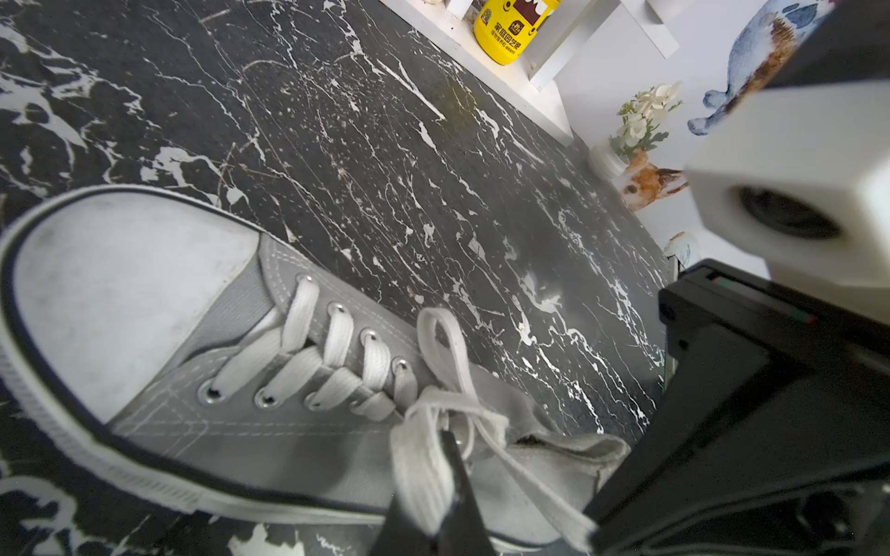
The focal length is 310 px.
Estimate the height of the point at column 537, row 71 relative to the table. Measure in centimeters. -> 3.1 cm
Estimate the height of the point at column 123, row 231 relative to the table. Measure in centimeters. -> 4.1 cm
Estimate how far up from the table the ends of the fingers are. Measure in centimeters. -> 6.8 cm
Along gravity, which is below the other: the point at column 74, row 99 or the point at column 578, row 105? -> the point at column 74, row 99
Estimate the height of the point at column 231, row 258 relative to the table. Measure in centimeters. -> 4.2 cm
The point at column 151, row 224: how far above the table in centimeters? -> 4.1 cm
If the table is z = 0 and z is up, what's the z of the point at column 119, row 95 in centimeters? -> 0.0 cm
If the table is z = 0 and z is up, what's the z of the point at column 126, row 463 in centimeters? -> 2.2 cm
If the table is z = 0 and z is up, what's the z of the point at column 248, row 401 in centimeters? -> 3.2 cm
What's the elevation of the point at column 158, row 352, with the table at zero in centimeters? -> 3.8 cm
